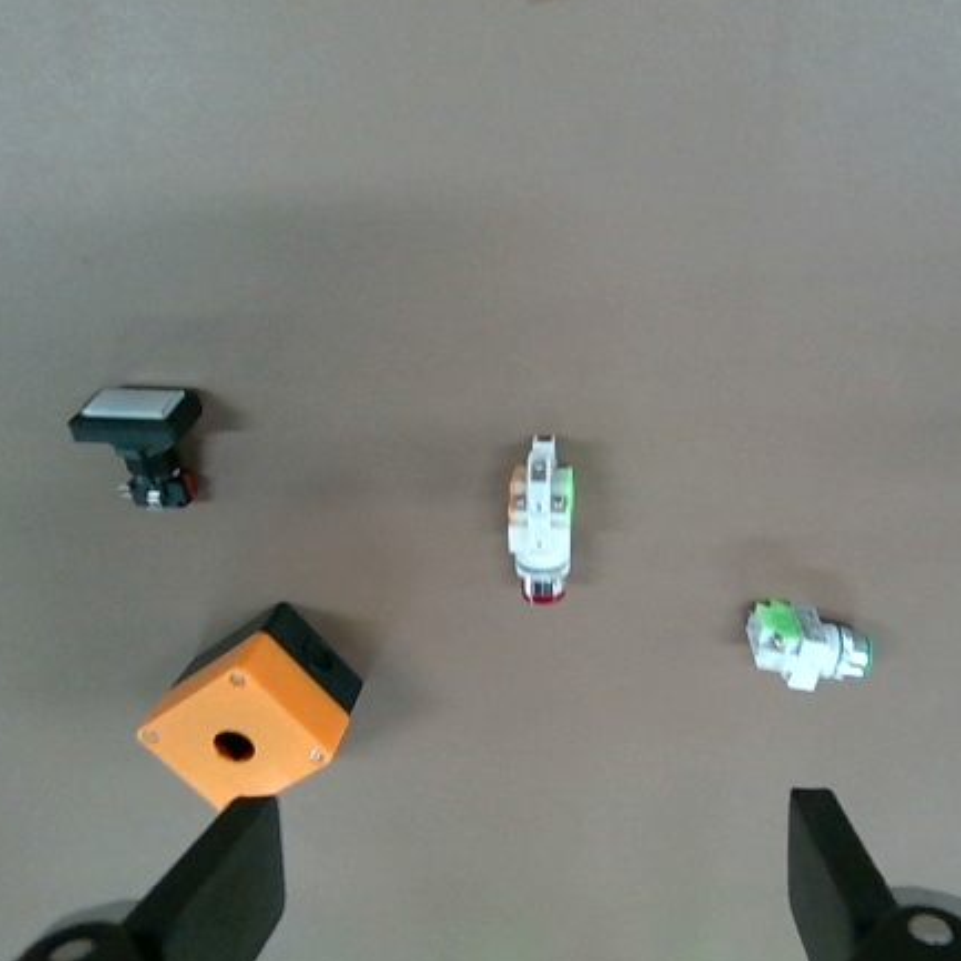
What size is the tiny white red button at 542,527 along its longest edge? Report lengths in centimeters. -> about 8.5 centimeters
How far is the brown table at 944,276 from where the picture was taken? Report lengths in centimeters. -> about 39.7 centimeters
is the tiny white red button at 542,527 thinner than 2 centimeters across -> nope
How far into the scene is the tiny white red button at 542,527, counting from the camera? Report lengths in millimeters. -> about 417 millimeters
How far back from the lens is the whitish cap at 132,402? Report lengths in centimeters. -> about 41.2 centimeters
